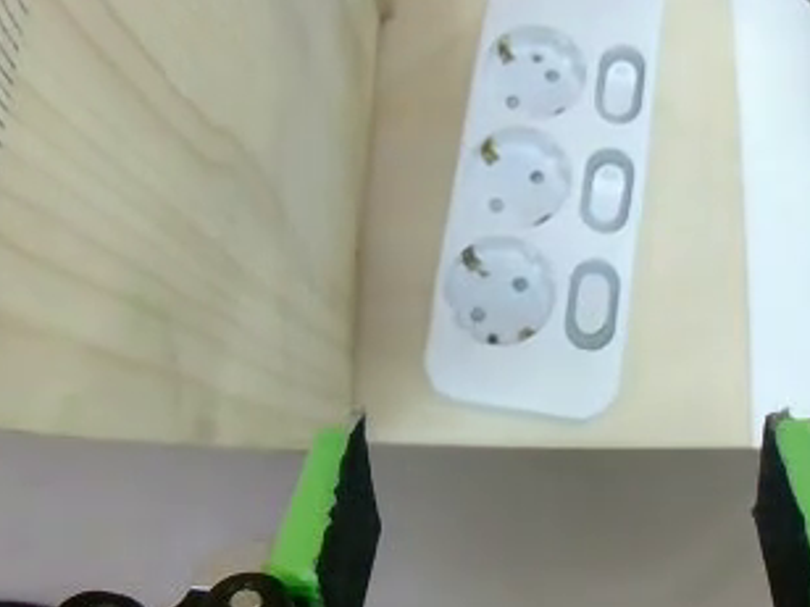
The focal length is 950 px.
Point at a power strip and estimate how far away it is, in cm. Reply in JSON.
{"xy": [540, 222], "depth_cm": 34.0}
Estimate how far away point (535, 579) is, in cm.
39.0
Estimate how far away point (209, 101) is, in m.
0.177
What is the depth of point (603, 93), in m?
0.354
